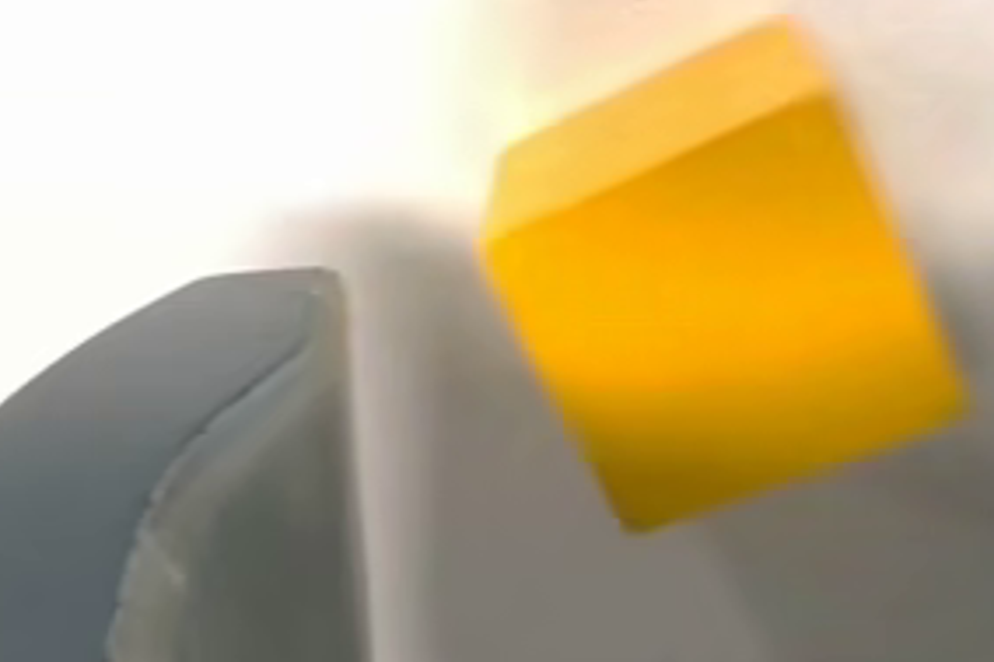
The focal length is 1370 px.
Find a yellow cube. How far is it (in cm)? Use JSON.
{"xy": [701, 267], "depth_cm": 14.1}
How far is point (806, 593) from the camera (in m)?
0.20
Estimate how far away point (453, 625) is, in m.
0.22
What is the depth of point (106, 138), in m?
0.19
